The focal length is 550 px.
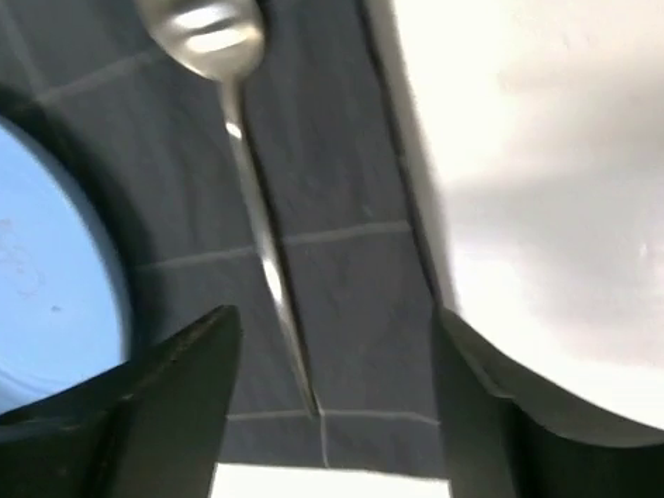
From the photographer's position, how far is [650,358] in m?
0.198

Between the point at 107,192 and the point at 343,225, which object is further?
the point at 107,192

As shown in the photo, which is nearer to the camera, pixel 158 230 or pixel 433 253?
pixel 433 253

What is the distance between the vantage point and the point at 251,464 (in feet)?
0.989

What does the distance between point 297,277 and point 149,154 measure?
86 millimetres

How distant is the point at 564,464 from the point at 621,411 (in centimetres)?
18.7

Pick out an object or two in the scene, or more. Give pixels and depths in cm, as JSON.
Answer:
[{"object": "spoon", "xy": [245, 155], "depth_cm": 22.8}]

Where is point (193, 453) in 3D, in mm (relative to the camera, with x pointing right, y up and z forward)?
(-27, -40, 109)

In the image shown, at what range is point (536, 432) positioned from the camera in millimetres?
67

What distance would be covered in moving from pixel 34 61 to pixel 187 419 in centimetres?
21.8

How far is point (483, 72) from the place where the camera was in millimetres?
185

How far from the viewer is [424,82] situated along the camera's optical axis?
0.194 m

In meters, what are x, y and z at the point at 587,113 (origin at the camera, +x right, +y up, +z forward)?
(0.084, 0.045, 0.177)

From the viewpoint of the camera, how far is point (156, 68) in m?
0.229

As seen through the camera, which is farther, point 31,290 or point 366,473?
point 31,290

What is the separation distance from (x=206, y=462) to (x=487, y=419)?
0.064m

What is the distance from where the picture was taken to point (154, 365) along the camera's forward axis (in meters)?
0.101

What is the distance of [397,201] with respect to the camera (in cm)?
21.0
